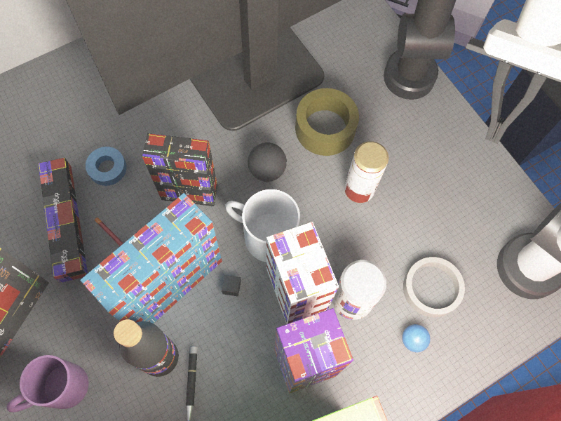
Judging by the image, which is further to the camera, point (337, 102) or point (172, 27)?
point (337, 102)

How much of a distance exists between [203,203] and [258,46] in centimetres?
27.7

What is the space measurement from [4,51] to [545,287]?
3.303 ft

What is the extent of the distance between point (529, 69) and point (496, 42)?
46mm

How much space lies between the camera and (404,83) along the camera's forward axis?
3.506ft

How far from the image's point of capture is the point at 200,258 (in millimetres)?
879

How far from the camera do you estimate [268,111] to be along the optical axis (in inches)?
42.25

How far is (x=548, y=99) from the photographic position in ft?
5.61

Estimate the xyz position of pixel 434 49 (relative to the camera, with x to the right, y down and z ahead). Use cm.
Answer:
(25.3, -26.5, 97.4)

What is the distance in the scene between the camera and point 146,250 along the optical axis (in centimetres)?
77.7

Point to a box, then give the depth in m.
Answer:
[156, 264], 0.771 m

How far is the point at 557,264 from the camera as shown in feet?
2.81

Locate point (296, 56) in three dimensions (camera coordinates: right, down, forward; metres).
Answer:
(0.031, -0.290, 1.114)

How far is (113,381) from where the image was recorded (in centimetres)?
90.7

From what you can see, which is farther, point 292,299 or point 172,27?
point 172,27

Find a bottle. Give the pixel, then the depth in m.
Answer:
[146, 347], 0.755 m

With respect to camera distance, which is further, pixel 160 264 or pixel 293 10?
pixel 293 10

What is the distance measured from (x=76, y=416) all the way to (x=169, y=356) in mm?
185

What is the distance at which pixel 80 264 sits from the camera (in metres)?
0.93
